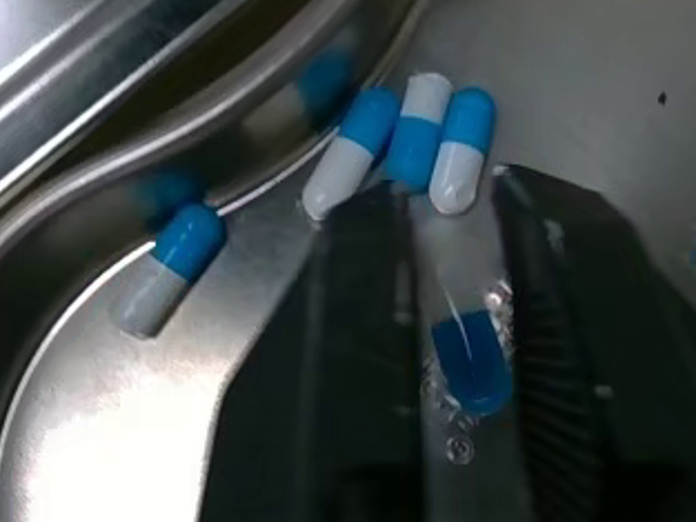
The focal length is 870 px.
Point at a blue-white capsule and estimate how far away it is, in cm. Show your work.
Location: (470, 121)
Edges: (448, 215), (477, 89)
Apparent span = √((477 - 448)² + (215 - 89)²) = 129 px
Real span ≈ 2.0 cm
Depth = focal length · real span / apparent span = 870 · 2.0 / 129 = 13.5 cm
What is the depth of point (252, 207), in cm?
13.2
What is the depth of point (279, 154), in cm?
13.2
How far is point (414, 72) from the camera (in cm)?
13.9
